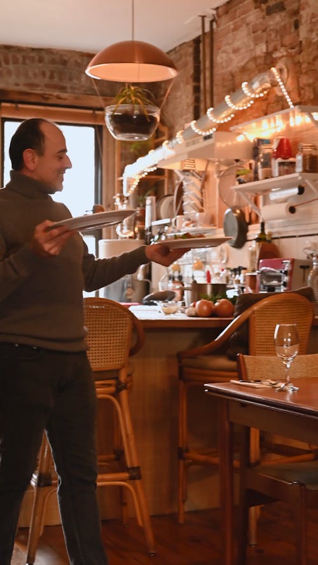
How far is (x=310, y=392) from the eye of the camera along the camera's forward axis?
2525 millimetres

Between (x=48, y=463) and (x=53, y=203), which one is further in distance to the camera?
(x=48, y=463)

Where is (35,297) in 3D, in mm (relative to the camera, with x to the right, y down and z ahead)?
(-371, 44, 2420)

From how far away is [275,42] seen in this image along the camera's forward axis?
6.42 metres

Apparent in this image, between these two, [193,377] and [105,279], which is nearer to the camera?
[105,279]

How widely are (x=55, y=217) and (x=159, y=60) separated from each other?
2.34 meters

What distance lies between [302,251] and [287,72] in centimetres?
135

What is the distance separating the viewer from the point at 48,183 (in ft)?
8.20

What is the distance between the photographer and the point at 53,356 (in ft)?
7.93

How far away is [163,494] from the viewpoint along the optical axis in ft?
13.3

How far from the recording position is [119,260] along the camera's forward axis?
9.04 ft

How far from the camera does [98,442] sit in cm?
394

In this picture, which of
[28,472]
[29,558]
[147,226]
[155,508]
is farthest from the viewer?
[147,226]

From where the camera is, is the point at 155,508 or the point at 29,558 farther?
the point at 155,508

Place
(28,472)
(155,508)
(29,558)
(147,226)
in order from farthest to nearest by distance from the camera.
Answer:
(147,226)
(155,508)
(29,558)
(28,472)

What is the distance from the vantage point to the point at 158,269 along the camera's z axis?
868 centimetres

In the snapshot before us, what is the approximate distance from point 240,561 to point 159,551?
2.67ft

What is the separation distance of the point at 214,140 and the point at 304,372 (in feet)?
12.0

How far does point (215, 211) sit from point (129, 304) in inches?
54.5

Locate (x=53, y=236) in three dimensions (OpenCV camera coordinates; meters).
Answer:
(-0.29, -0.13, 2.23)

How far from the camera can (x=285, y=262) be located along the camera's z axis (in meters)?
5.32

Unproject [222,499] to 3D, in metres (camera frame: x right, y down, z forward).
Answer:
(0.22, 0.74, 2.74)

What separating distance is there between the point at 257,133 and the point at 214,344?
3162mm
